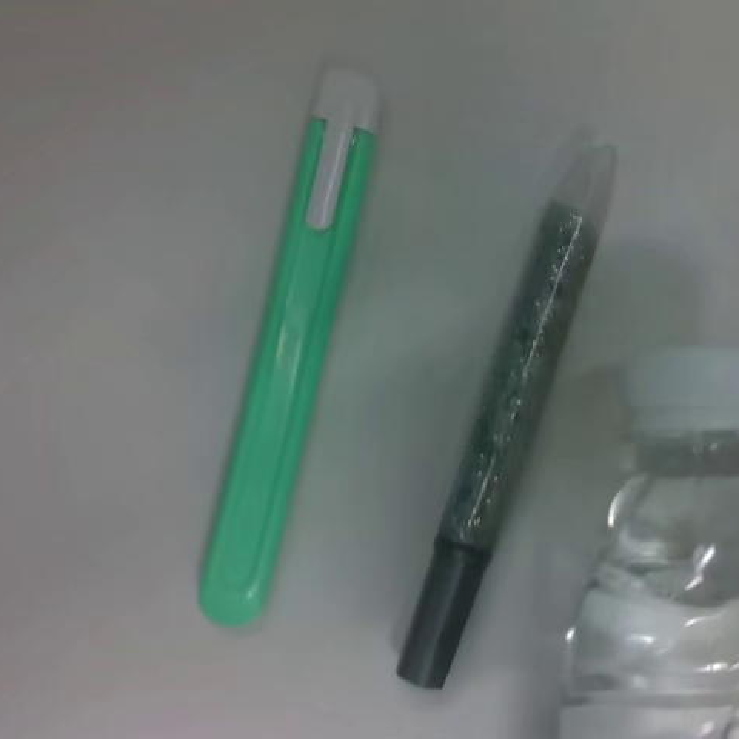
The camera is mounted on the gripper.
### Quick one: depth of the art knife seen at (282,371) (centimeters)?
Its depth is about 21.6 cm.

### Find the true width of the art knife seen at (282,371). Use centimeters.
Looks like 1.6 cm.

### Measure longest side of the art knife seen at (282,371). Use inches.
5.2 in end to end.

